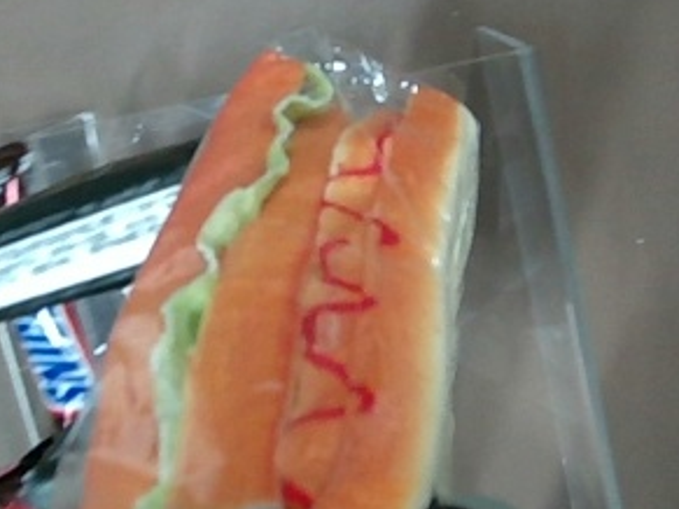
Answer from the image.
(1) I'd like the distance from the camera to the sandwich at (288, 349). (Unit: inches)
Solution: 4.6 in
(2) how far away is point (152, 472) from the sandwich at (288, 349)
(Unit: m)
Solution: 0.022 m
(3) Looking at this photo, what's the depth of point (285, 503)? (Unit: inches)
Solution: 4.1 in
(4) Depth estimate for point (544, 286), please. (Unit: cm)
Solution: 37.8 cm
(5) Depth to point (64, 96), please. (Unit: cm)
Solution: 38.0 cm
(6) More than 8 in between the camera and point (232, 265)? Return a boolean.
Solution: False
